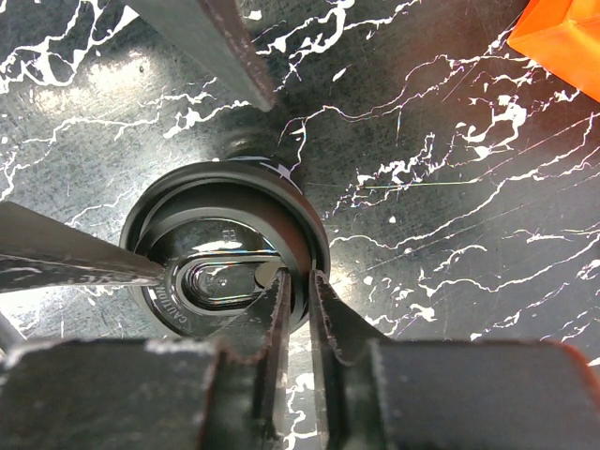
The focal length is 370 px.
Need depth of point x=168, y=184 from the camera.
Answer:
13.7 cm
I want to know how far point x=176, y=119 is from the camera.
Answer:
23.0 cm
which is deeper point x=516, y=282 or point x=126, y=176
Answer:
point x=516, y=282
